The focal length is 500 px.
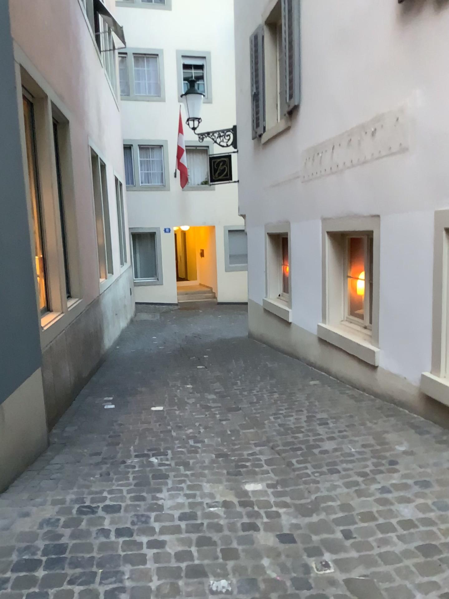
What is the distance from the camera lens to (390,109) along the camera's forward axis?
154 inches

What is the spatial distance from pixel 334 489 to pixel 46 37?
477 cm

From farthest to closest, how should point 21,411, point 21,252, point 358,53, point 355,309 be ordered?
point 355,309 > point 358,53 > point 21,252 > point 21,411

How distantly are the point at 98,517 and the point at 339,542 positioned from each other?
1.12 m

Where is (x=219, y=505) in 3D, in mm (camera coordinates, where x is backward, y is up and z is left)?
(-2496, -1069, 19)

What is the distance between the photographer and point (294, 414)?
13.3 ft

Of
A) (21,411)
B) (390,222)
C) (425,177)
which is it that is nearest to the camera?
(21,411)

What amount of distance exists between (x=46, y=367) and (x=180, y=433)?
3.88 ft

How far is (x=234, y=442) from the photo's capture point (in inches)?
136

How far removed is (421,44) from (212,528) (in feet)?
11.0

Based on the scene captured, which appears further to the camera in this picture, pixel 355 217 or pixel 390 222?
pixel 355 217

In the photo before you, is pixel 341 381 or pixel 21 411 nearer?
pixel 21 411

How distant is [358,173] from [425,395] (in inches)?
83.2

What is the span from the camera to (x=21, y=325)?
304 centimetres

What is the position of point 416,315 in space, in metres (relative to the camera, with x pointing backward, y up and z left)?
(-3.74, -0.17, -1.45)

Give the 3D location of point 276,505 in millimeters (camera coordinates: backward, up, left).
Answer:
(-2510, -1075, -265)

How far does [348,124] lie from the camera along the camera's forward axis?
4.60 m

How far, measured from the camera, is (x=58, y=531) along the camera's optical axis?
2.23 metres

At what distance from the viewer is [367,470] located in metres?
2.85

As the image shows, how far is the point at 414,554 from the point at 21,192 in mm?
2940

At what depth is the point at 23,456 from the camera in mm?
2914

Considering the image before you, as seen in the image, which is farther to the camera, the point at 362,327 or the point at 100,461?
the point at 362,327

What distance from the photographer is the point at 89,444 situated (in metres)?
3.42
